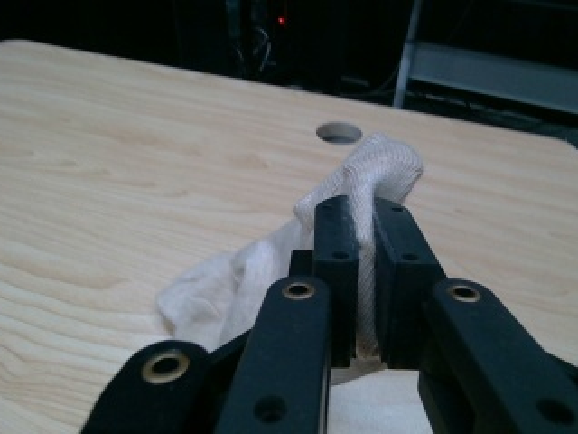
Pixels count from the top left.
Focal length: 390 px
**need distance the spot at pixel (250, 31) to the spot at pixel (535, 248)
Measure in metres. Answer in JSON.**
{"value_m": 1.726}

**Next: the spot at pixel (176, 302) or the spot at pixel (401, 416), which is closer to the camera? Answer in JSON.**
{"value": "spot at pixel (401, 416)"}

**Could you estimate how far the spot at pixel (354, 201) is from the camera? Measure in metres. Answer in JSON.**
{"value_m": 0.106}

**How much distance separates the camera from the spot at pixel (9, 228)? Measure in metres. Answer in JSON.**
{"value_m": 0.310}

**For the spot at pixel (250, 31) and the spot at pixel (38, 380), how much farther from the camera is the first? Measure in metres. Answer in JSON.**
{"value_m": 1.531}

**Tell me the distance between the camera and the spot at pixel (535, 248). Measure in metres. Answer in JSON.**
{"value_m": 0.285}

